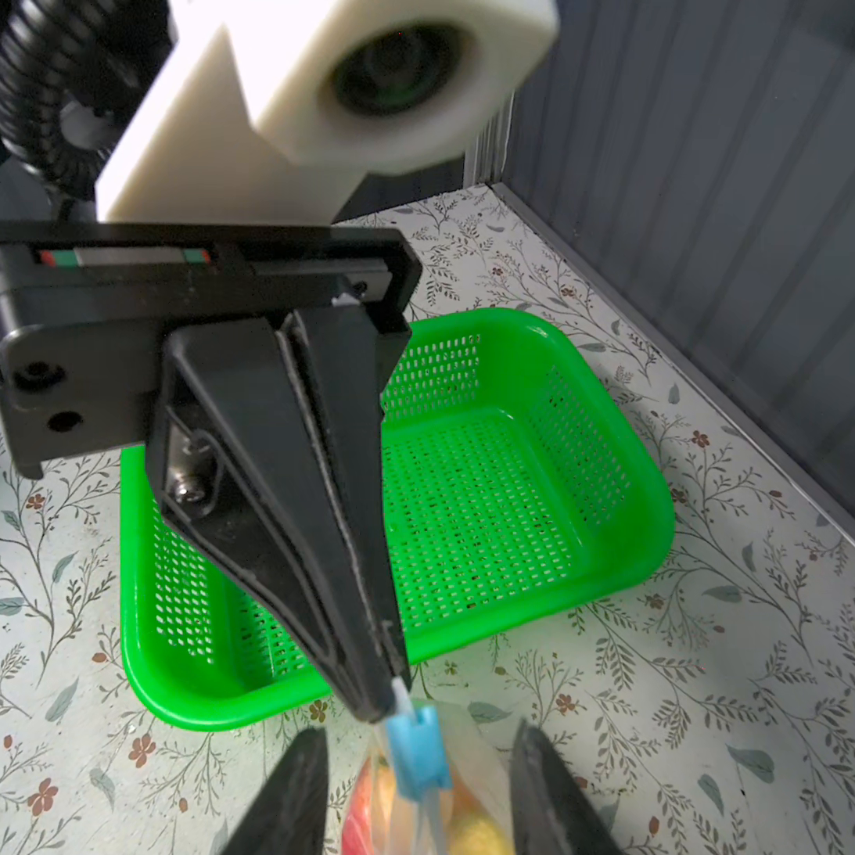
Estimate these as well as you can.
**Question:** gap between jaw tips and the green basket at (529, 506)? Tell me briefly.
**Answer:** Around 399 millimetres, I'd say.

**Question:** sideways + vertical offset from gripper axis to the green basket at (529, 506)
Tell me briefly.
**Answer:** It's 103 millimetres to the right and 167 millimetres down.

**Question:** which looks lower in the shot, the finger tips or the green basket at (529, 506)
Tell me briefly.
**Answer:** The finger tips are lower in the shot.

